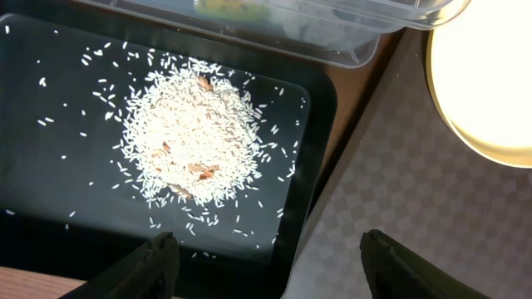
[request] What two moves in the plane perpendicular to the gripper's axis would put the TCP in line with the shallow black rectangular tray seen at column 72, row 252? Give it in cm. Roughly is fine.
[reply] left by 16 and down by 10
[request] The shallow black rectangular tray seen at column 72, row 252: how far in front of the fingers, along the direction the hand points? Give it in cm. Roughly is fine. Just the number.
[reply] 9
